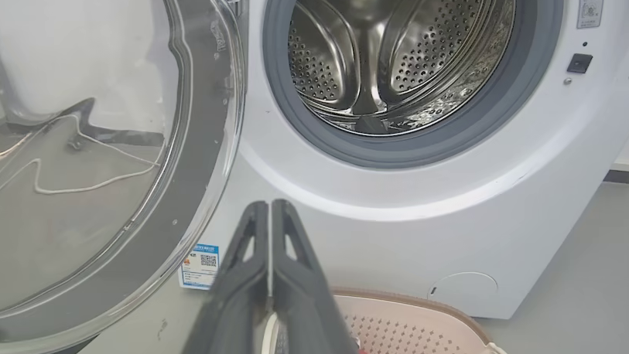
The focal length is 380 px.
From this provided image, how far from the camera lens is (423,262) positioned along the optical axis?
0.631 metres

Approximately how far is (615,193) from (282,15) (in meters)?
1.221

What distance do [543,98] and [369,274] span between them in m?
0.358

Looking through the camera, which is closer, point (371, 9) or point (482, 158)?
point (482, 158)

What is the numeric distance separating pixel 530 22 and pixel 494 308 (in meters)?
0.481

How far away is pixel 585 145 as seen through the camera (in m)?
0.515

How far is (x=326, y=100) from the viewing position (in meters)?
0.880

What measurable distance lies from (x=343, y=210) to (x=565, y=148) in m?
0.299

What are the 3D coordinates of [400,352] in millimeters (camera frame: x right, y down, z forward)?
(135, 278, 603)

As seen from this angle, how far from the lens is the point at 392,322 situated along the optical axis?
1.930ft

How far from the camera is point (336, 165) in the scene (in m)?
0.552

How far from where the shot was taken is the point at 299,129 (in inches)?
20.66

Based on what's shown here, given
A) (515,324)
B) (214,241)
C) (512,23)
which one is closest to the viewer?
(512,23)

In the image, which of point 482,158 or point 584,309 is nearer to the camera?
point 482,158

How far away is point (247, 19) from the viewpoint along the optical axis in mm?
440

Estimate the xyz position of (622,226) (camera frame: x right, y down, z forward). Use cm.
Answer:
(81.2, 13.1, 105.4)

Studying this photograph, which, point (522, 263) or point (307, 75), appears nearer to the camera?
point (522, 263)

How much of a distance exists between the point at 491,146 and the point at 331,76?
1.389 feet

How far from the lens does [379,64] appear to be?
0.856m

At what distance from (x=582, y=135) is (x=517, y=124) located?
0.254ft

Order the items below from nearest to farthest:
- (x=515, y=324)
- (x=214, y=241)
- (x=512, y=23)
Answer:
(x=512, y=23) → (x=214, y=241) → (x=515, y=324)

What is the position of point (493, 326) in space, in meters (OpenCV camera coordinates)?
(0.334, 0.282, 0.731)

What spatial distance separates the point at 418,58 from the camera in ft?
2.770
